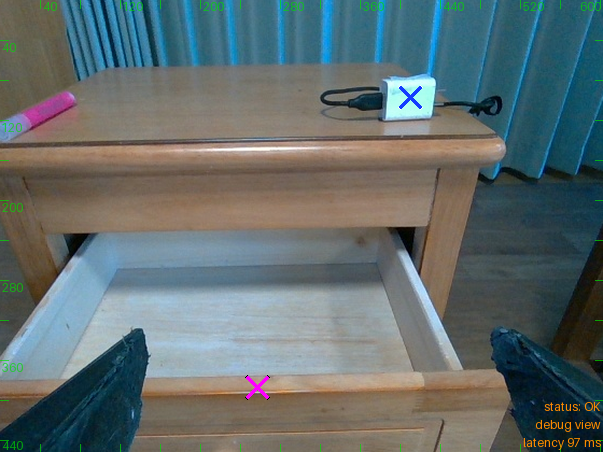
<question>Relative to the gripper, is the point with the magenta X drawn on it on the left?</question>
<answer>Yes</answer>
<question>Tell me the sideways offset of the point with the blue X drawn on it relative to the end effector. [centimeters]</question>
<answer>right: 11</answer>
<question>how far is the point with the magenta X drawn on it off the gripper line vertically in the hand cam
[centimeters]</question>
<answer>down: 13</answer>
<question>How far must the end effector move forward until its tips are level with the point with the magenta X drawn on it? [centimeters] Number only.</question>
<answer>10</answer>
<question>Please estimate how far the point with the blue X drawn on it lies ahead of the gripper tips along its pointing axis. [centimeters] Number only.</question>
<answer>34</answer>
